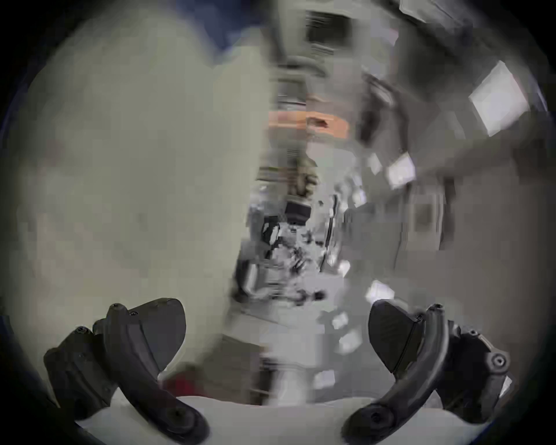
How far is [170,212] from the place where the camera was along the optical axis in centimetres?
35.7

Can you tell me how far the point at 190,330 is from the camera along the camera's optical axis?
1.852 feet

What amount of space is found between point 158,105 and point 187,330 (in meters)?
0.794

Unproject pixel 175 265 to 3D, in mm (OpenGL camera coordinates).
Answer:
(-306, -126, -416)

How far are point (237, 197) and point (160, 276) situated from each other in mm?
527

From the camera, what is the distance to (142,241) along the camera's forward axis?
28.0 cm

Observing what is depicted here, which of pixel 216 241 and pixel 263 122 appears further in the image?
pixel 263 122

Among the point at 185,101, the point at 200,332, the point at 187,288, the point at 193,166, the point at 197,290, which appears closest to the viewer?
the point at 185,101

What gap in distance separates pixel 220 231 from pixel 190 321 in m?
0.425

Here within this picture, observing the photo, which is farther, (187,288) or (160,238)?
(187,288)

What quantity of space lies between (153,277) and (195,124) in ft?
1.360

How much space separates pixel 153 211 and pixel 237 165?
0.469 meters

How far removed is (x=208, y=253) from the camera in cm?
62.7

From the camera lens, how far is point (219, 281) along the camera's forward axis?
807 millimetres

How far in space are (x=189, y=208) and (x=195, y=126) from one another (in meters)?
0.234

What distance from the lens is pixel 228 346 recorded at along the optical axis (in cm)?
91.6

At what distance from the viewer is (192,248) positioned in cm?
49.4

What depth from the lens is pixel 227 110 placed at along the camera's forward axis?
0.481 m

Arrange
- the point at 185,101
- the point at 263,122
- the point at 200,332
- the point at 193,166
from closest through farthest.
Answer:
the point at 185,101 < the point at 193,166 < the point at 200,332 < the point at 263,122

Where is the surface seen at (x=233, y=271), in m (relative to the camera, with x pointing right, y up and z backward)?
(-0.293, -0.315, -1.024)

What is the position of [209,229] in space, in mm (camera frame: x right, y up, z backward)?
(-261, -27, -590)

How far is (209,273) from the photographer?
67.4 cm
